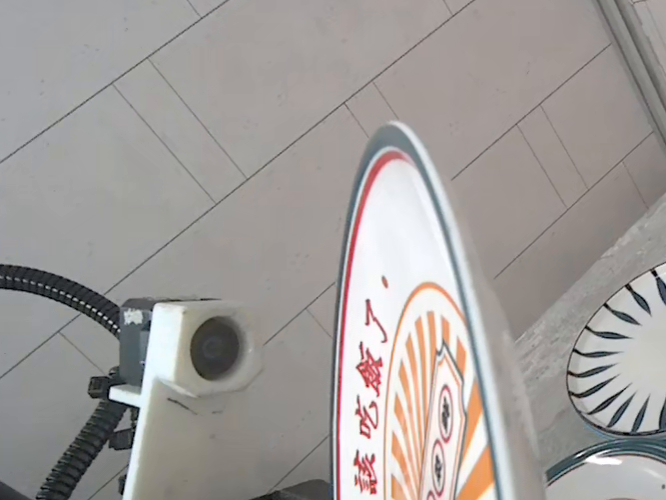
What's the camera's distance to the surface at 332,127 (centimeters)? Approximately 73.6 centimeters.
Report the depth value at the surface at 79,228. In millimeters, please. Approximately 716 millimeters.
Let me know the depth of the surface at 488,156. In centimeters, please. Approximately 76.7 centimeters.
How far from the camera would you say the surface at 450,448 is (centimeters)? Approximately 14.2 centimeters.
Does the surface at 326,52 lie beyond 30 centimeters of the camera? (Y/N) Y.
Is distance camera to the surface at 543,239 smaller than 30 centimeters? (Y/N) N.
